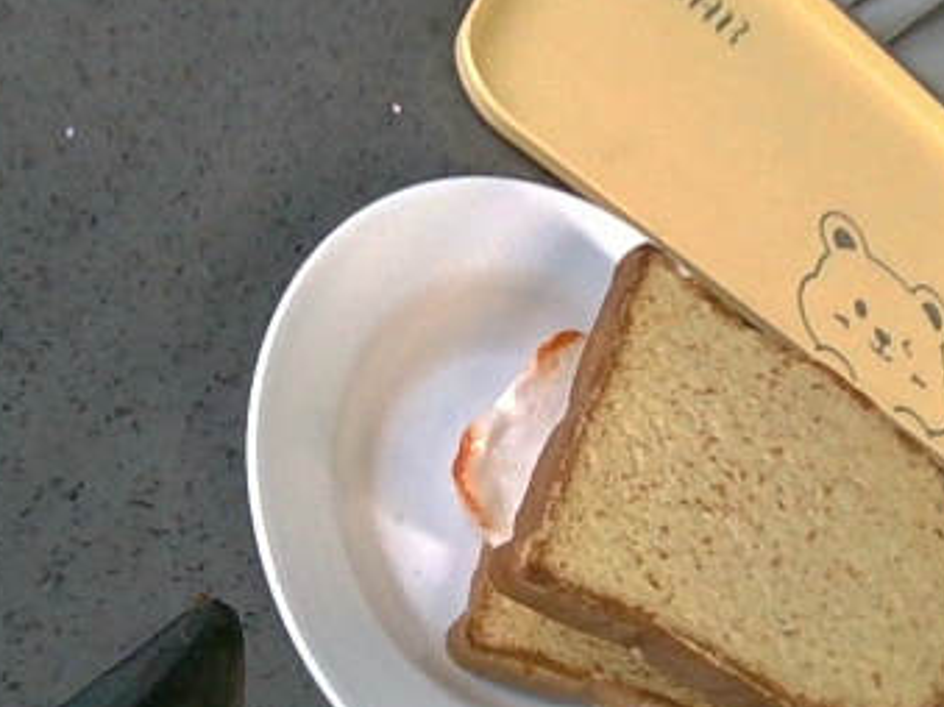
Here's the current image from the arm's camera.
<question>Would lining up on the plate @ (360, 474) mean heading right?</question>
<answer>No.</answer>
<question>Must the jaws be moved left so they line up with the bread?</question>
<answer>No.</answer>
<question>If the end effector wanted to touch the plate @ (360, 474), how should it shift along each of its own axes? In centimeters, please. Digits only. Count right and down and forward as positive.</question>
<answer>(-7.0, 10.4, 18.5)</answer>
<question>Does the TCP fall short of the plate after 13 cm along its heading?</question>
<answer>Yes.</answer>
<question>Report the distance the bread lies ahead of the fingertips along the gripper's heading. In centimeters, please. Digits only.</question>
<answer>17.7</answer>
